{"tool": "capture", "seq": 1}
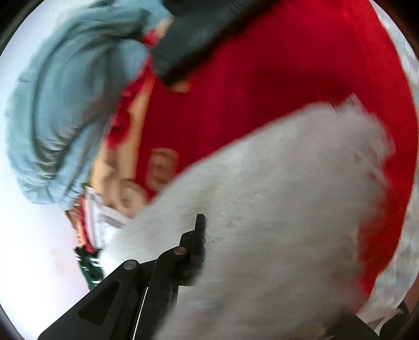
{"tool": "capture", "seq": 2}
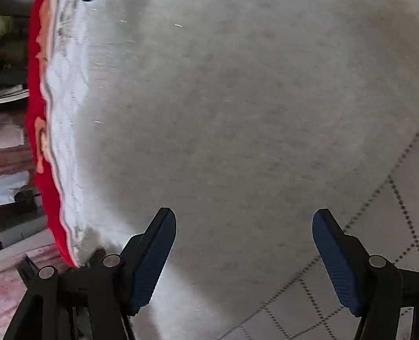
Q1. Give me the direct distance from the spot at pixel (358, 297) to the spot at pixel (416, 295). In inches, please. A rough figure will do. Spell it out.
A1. one inch

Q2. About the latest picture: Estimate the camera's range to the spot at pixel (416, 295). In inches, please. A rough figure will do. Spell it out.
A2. two inches

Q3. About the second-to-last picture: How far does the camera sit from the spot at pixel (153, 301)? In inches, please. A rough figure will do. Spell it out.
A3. two inches

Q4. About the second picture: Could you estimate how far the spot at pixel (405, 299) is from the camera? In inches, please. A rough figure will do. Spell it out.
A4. two inches

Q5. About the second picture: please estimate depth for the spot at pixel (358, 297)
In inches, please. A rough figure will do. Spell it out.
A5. two inches

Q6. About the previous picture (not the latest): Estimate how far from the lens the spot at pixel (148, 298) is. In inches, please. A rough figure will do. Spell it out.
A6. two inches

